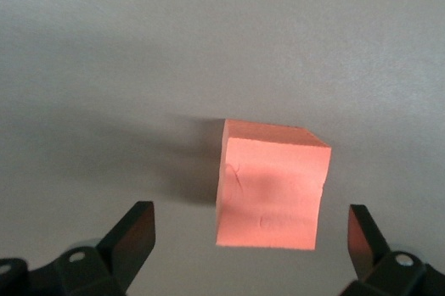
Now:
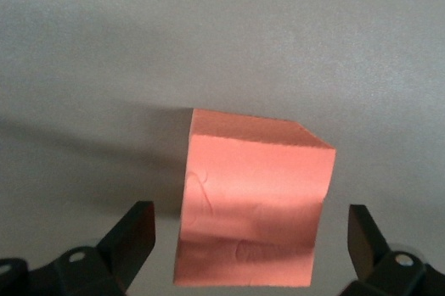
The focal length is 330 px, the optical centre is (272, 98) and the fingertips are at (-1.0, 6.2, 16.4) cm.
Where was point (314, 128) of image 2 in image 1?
[319, 133]
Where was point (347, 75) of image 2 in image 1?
[345, 91]
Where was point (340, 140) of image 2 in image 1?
[340, 142]
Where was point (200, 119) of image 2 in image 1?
[231, 126]
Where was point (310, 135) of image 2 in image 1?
[314, 138]
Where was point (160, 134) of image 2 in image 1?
[201, 138]
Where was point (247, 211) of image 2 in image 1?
[267, 192]
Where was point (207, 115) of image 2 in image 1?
[236, 124]
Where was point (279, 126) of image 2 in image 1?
[291, 132]
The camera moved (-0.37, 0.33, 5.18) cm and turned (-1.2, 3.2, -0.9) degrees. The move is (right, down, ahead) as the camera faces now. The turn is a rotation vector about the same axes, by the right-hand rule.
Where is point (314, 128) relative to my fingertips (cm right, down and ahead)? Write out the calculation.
In image 1: (319, 133)
Lens distortion: small
With the camera's turn undone = (319, 133) rotated by (1.2, -3.2, 0.9) degrees = (300, 126)
Parallax in x = 300 - 314 = -14 px
Pixels from centre = 300 - 272 = 28 px
Depth = (focal length * move right - pixels from centre * move ahead) / parallax = (330 * (-0.37) - 28 * 5.18) / (-14) = (-122.1 - 145.04) / (-14) = -267.14 / (-14) = 19.1 cm
Right of the camera = (x - centre x) * depth / focal length = (314 - 272) * 19.1 / 330 = 2.4 cm
Down from the camera = (y - centre y) * depth / focal length = (128 - 98) * 19.1 / 330 = 1.7 cm
From the fingertips = (right, down, depth) - fingertips = (2.4, 1.7, 19.1) - (-1.0, 6.2, 16.4) = (3.4, -4.5, 2.7) cm
Between the fingers? no
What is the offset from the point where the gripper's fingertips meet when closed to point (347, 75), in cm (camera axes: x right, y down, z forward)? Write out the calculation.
In image 1: (345, 91)
Lens distortion: small
With the camera's turn undone = (345, 91) rotated by (1.2, -3.2, 0.9) degrees = (326, 85)
Parallax in x = 326 - 347 = -21 px
Pixels from centre = 326 - 272 = 54 px
Depth = (focal length * move right - pixels from centre * move ahead) / parallax = (330 * (-0.37) - 54 * 5.18) / (-21) = (-122.1 - 279.72) / (-21) = -401.82 / (-21) = 19.1 cm
Right of the camera = (x - centre x) * depth / focal length = (347 - 272) * 19.1 / 330 = 4.3 cm
Down from the camera = (y - centre y) * depth / focal length = (75 - 98) * 19.1 / 330 = -1.3 cm
From the fingertips = (right, down, depth) - fingertips = (4.3, -1.3, 19.1) - (-1.0, 6.2, 16.4) = (5.3, -7.5, 2.7) cm
Between the fingers? no
